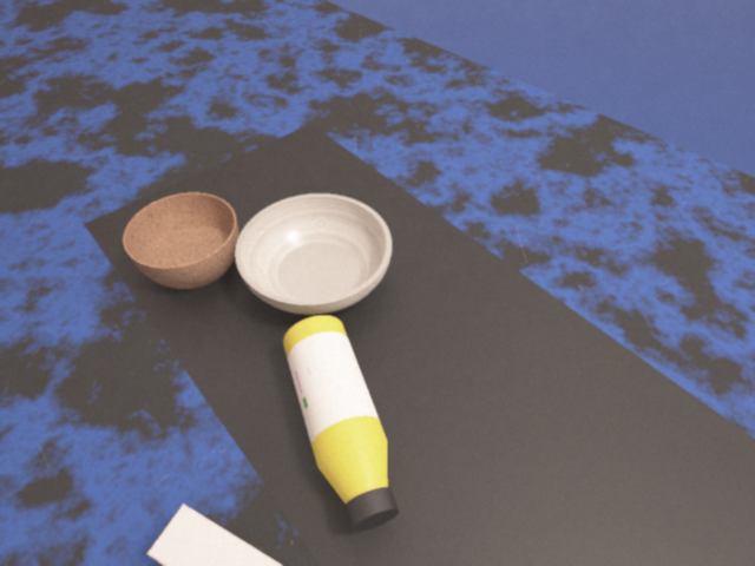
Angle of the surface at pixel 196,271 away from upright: 5°
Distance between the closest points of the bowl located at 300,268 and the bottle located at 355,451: 1.2 cm
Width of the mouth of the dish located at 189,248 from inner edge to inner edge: 9.0 cm
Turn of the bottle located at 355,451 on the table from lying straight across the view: 70°
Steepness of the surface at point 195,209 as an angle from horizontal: 79°
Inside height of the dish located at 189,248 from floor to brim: 3.4 cm
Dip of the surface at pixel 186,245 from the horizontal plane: 0°
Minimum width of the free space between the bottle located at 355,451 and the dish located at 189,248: 9.9 cm
